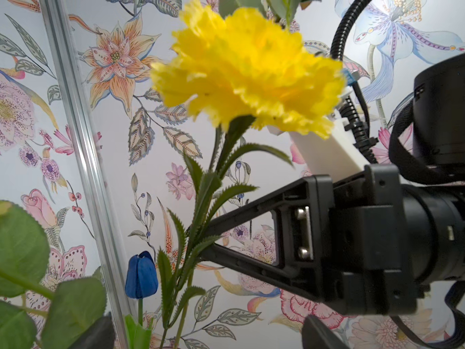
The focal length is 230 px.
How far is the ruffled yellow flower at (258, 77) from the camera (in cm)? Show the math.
Physical size ≈ 6.6 cm
Edge pixels: (175, 42), (332, 109)
Apparent size = sqrt((332 - 175)^2 + (109 - 42)^2) = 171 px
Distance from the camera = focal length * physical size / apparent size = 230 * 6.6 / 171 = 8.9 cm
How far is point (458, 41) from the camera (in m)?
0.372
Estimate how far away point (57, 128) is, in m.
0.488
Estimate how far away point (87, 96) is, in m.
0.542
